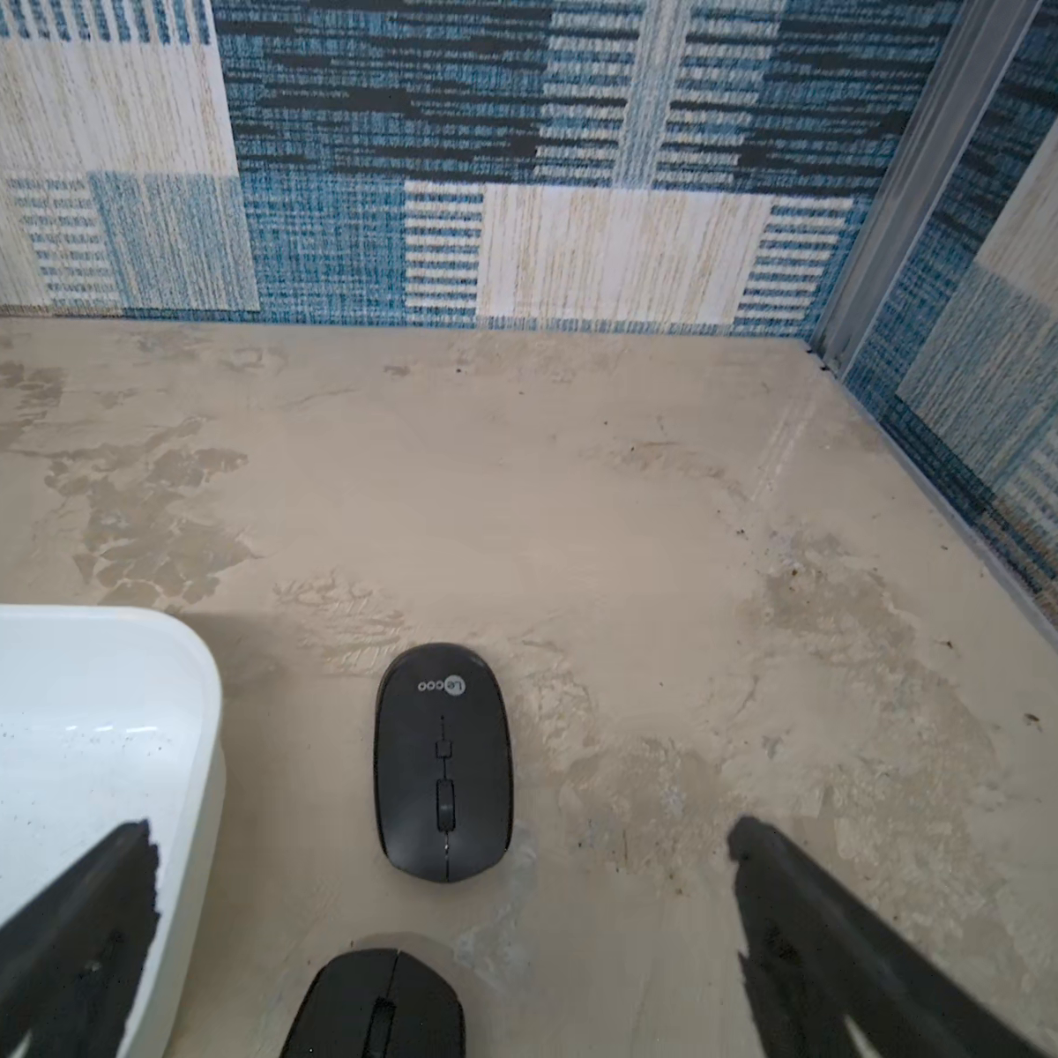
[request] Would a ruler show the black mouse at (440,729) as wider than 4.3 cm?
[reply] Yes
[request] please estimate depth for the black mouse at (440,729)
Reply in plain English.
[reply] From the lens, the black mouse at (440,729) is about 10.0 in away.
